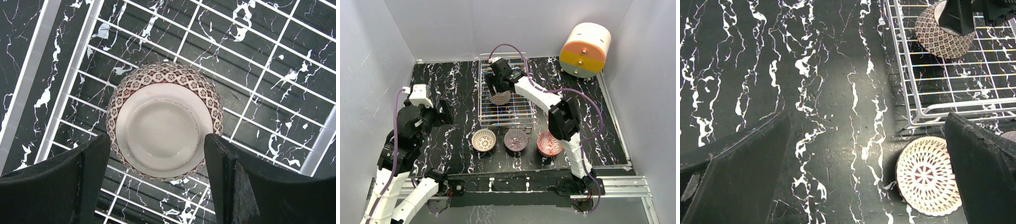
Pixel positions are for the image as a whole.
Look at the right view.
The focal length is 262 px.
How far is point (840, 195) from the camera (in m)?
0.408
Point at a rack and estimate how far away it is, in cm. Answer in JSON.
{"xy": [903, 81], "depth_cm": 47.7}
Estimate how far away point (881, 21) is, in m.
0.547
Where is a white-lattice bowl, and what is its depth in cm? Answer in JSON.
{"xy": [928, 174], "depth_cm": 42.5}
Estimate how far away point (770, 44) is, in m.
0.492
